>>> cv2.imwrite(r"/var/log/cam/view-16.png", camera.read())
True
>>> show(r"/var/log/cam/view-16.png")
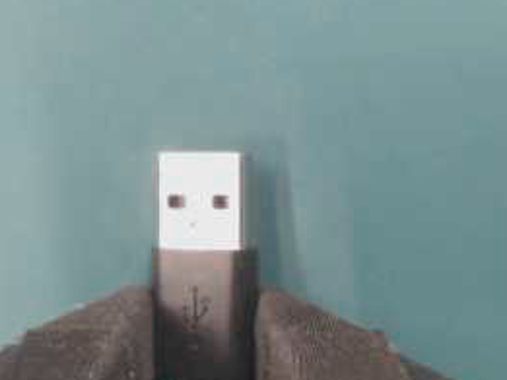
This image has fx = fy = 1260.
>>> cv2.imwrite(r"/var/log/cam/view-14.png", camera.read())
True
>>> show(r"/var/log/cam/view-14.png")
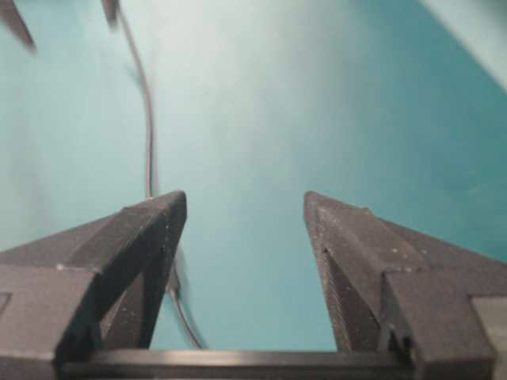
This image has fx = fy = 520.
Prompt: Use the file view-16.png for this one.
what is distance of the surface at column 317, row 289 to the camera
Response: About 6.2 inches

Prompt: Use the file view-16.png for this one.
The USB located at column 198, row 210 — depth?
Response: About 6.4 inches

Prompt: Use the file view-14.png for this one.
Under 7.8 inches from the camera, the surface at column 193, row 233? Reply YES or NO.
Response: NO

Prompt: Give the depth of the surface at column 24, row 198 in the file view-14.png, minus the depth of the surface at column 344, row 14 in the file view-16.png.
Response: 10.6 inches

